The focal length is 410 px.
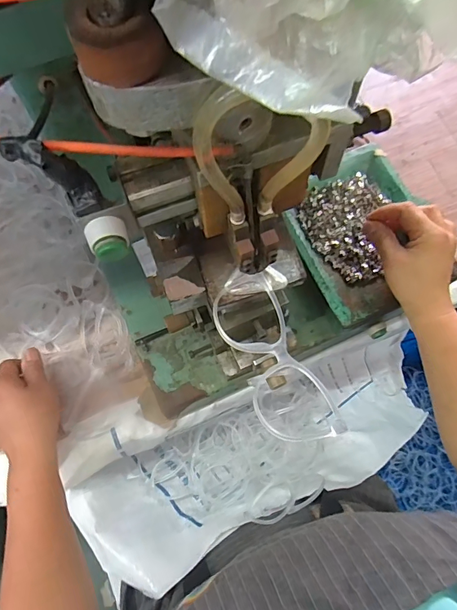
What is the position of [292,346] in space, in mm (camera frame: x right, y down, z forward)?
(68, 45, 428)

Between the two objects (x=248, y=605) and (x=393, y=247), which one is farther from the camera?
(x=393, y=247)

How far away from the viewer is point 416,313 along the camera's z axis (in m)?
0.394

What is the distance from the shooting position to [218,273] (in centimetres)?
32.0

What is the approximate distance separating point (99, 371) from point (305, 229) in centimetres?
27.4

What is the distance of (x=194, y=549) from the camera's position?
44.5 centimetres

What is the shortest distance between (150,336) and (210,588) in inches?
9.85

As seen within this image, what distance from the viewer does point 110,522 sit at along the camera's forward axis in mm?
481

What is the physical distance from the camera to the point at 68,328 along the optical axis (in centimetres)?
49.5

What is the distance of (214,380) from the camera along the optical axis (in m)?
0.428

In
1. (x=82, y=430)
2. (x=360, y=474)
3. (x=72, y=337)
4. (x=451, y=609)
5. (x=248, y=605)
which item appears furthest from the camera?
(x=360, y=474)

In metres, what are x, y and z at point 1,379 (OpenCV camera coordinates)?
(-0.229, 0.076, 0.413)

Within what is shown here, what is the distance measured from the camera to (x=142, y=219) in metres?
0.257

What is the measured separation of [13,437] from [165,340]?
173mm

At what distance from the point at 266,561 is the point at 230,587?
32mm

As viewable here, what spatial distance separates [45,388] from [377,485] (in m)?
0.459

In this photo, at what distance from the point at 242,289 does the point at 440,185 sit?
40.7 centimetres

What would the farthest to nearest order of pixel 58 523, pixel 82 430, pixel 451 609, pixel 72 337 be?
pixel 72 337 → pixel 82 430 → pixel 58 523 → pixel 451 609

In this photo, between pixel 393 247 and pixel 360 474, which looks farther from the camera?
pixel 360 474

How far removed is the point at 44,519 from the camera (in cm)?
35.3

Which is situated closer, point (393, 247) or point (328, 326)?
point (393, 247)

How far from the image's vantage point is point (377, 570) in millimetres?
249

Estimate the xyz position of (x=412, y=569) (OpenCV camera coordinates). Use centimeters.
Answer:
(11.7, 16.8, 23.9)
